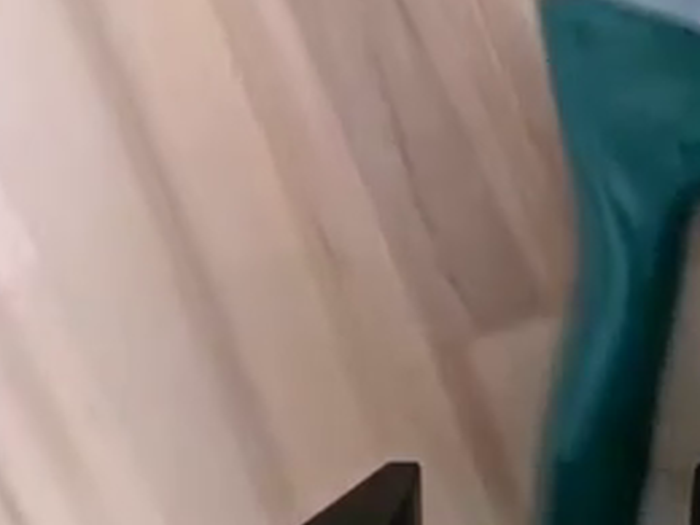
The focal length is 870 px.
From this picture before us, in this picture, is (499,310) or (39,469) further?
(39,469)

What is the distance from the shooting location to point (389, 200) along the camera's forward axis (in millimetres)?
114

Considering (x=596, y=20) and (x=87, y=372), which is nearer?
(x=596, y=20)

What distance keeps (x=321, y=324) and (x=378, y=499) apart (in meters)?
0.03

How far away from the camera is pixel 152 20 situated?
0.392 ft

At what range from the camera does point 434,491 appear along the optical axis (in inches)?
4.60

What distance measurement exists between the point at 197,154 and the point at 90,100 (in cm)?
1.6

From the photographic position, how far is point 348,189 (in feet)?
0.38

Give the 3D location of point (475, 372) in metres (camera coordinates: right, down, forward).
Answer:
(0.017, 0.015, 0.113)

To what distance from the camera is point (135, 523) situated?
13.0cm

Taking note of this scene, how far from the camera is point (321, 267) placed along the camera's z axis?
117mm

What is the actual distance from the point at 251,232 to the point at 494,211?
0.106ft

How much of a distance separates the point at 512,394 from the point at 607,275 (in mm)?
25

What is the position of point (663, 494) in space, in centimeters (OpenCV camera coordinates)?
(4.1, 3.0, 10.8)

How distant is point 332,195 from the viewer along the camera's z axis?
0.380 feet

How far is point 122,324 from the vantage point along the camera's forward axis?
4.96 inches

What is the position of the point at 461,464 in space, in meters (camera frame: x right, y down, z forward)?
(0.015, 0.027, 0.115)

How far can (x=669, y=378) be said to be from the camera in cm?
10.6

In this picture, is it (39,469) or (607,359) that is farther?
(39,469)

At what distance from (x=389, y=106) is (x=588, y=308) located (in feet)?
0.12
